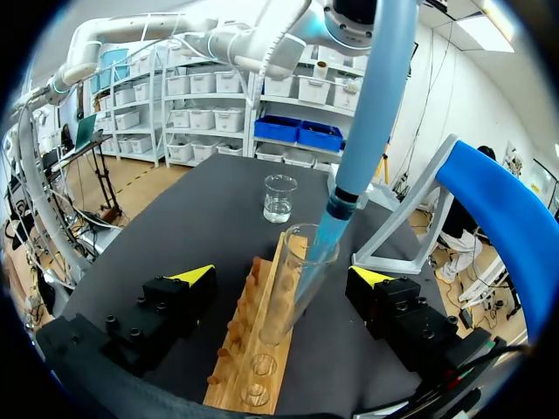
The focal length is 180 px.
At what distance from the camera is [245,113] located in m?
1.621

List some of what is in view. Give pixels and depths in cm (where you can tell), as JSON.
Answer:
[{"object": "wooden rack", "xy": [248, 348], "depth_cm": 11.6}, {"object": "clear test tube", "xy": [293, 289]}]

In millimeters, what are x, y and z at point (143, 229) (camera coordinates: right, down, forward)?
(-292, 53, 303)

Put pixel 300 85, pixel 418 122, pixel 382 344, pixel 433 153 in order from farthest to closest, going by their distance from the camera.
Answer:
pixel 433 153, pixel 418 122, pixel 300 85, pixel 382 344

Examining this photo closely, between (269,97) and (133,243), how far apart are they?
1.665 metres

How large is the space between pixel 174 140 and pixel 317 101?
196.4cm

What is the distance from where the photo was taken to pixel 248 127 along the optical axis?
169.8 centimetres

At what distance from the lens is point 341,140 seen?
1.553 m

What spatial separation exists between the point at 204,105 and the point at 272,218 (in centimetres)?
238.1

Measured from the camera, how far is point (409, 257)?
1.095ft

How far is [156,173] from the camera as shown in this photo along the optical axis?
1971 mm

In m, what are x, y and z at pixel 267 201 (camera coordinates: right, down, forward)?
(-0.031, -0.005, 0.368)

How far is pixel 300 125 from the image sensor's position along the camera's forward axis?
188.8 cm

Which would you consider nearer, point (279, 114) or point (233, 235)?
point (233, 235)

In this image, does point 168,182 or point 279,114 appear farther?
point 279,114

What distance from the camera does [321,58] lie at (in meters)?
1.272

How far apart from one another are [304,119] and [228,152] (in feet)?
3.257

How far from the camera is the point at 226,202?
1.379 feet
